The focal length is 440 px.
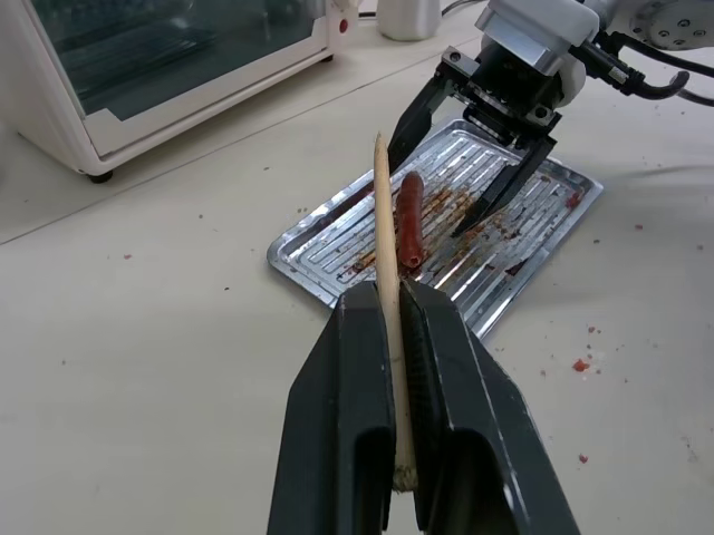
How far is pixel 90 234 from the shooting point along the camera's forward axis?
0.322 metres

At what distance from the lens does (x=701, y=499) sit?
184mm

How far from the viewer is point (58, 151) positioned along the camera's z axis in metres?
0.337

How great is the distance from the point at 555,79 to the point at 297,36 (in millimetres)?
260

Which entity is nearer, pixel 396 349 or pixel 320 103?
pixel 396 349

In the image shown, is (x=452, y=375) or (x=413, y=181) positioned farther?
(x=413, y=181)

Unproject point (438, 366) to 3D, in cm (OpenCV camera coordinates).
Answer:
(1.3, 1.4, 6.6)

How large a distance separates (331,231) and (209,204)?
10.6 cm

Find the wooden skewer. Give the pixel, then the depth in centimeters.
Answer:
(380, 212), 12.7 centimeters

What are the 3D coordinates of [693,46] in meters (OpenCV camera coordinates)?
(0.199, -0.134, 0.255)

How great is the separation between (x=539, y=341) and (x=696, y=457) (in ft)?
0.271

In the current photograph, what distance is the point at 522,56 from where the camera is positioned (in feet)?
0.737

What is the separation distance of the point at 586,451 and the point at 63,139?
38.4 centimetres

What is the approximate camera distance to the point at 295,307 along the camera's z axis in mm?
265

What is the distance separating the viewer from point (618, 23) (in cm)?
25.5

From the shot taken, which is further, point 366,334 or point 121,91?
point 121,91

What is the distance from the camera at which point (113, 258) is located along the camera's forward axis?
0.304m

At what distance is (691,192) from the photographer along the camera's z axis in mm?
332
